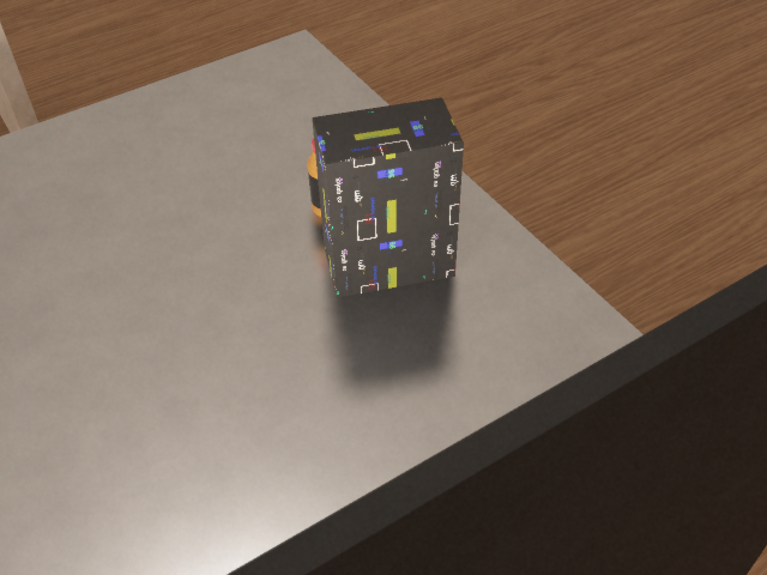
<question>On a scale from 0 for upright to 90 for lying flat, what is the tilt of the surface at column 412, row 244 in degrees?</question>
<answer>0 degrees</answer>
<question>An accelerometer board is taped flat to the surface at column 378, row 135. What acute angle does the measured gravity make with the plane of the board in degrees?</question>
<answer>90 degrees</answer>
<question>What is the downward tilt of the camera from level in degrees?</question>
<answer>48 degrees</answer>
